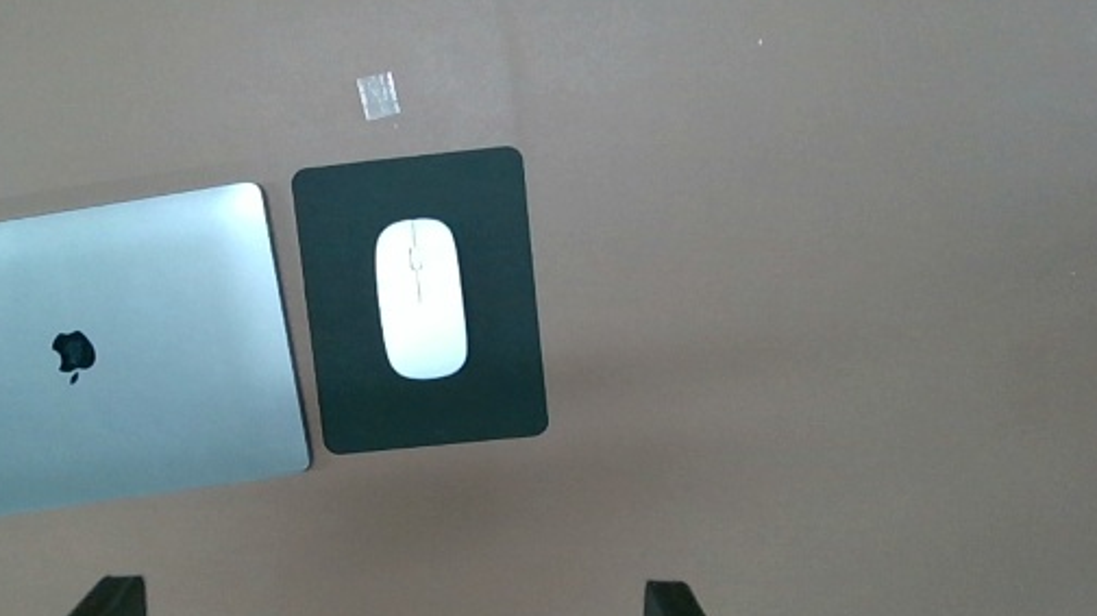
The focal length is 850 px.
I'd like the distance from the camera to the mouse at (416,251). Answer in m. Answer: 0.594 metres
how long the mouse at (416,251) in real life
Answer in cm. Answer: 11.3 centimetres
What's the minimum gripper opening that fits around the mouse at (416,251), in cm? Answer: 5.9 centimetres
